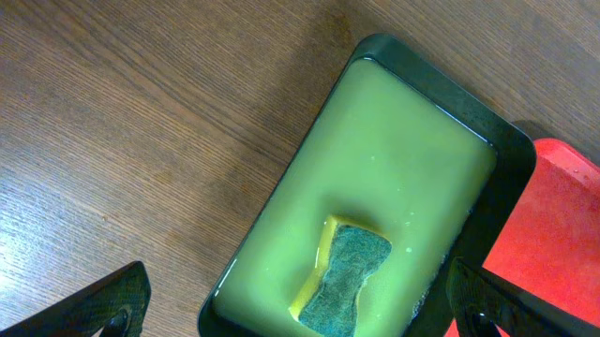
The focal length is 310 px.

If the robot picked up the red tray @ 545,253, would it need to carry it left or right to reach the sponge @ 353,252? left
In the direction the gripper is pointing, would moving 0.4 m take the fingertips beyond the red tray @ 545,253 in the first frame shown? Yes.
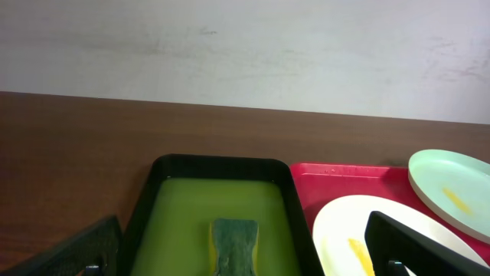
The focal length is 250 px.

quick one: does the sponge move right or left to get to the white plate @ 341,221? right
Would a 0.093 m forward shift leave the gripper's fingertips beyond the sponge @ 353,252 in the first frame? No.
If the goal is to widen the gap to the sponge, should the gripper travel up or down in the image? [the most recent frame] up
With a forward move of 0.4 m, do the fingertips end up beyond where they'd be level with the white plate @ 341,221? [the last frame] Yes.
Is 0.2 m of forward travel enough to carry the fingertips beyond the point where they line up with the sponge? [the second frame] Yes.
